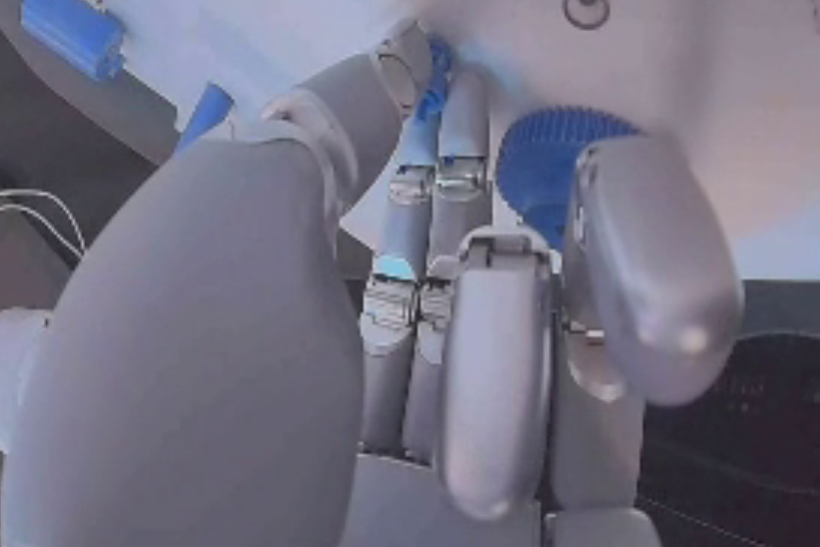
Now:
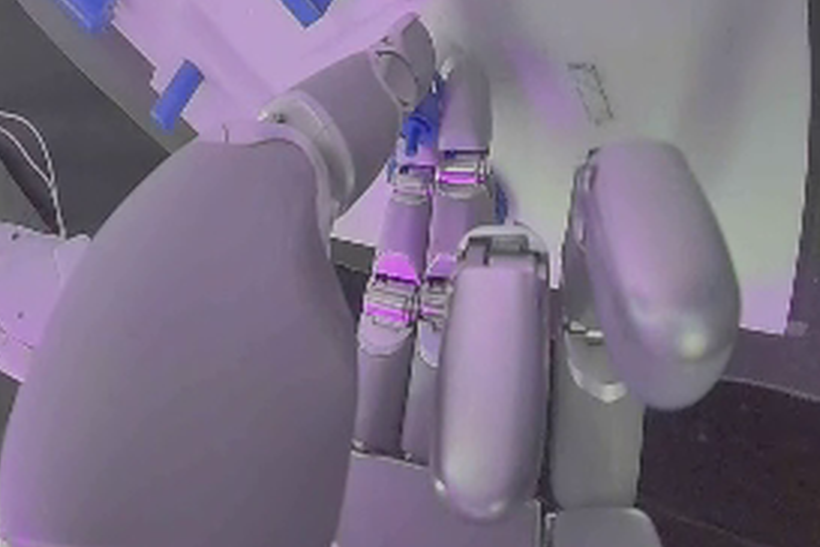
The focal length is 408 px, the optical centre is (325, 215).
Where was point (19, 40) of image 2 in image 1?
[45, 115]
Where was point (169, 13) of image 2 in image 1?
[182, 32]
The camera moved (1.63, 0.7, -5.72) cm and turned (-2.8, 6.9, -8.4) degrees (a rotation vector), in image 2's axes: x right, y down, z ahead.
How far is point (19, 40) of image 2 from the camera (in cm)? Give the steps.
Same point in image 1: (45, 115)
Lens distortion: too large to triangulate
Depth by eye ≈ 77.0 cm
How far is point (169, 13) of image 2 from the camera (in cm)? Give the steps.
Same point in image 1: (182, 32)
Lens distortion: too large to triangulate
Depth by eye ≈ 24.1 cm
